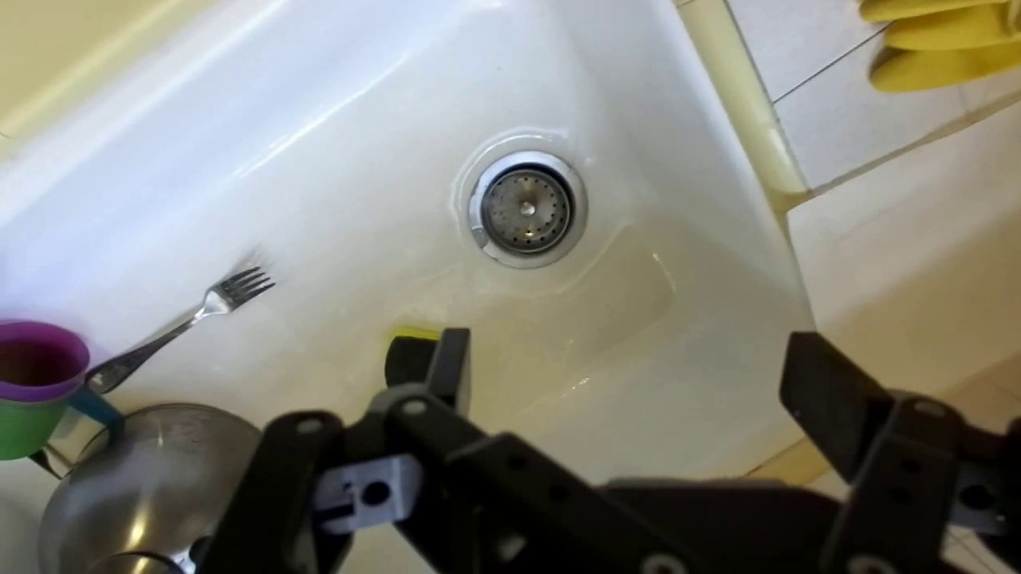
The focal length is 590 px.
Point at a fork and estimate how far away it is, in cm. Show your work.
Location: (250, 284)
Edge pixels: (87, 386), (264, 272)
Size in pixels = √((264 - 87)² + (386 - 272)²) = 211 px
Actual size ≈ 19.6 cm
Depth = focal length × actual size / size in pixels = 590 × 19.6 / 211 = 54.8 cm
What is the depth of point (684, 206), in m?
0.50
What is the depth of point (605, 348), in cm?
59.9
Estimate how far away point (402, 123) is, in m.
0.49
